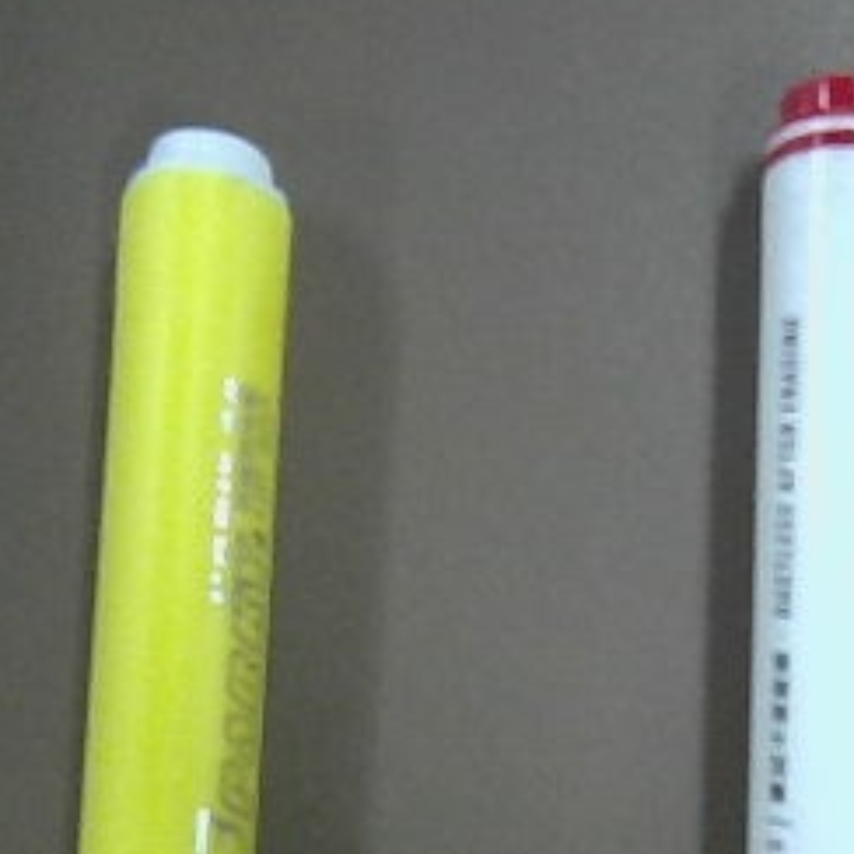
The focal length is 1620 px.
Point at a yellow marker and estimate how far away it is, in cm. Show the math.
Position in the image: (187, 551)
Opposite edges: (82, 809), (256, 819)
Apparent size = sqrt((256 - 82)**2 + (819 - 809)**2) = 174 px
Real size ~ 1.5 cm
Depth = focal length * real size / apparent size = 1620 * 1.5 / 174 = 14.0 cm
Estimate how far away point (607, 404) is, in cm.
16.8
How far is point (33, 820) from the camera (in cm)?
15.7
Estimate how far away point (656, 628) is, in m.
0.165
